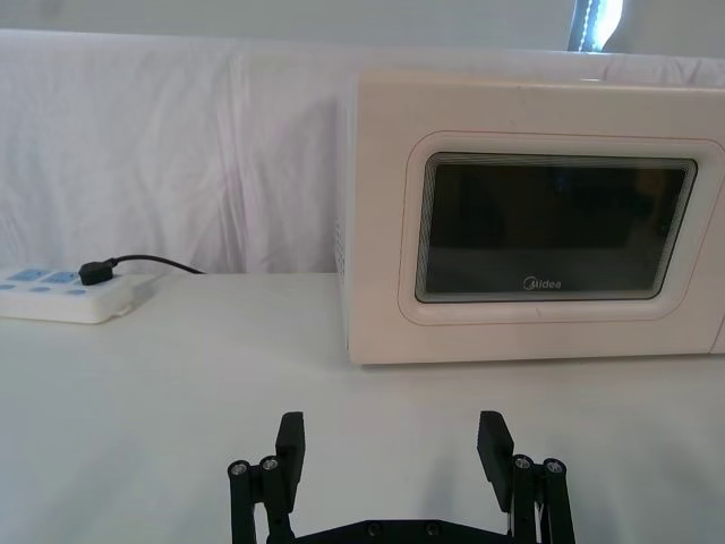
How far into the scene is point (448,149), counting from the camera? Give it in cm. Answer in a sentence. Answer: From where the picture was taken, point (448,149) is about 32.3 cm away.
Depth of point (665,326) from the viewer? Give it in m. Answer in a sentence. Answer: From the viewpoint of this photo, point (665,326) is 0.411 m away.
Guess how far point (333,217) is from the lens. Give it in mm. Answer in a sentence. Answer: The distance between the lens and point (333,217) is 678 mm.
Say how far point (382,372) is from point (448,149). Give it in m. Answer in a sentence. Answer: Point (382,372) and point (448,149) are 0.200 m apart.
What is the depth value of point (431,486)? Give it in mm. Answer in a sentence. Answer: Point (431,486) appears at a camera distance of 285 mm.
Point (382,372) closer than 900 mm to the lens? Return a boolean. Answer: True
